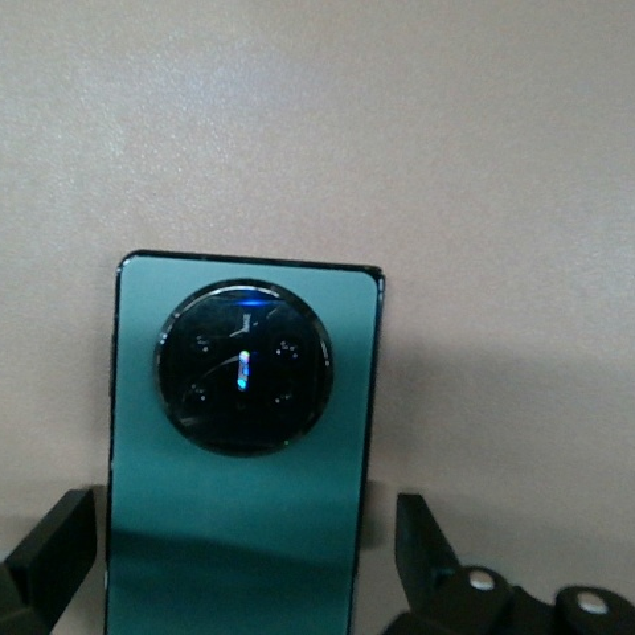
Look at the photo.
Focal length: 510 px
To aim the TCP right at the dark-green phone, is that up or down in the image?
Up

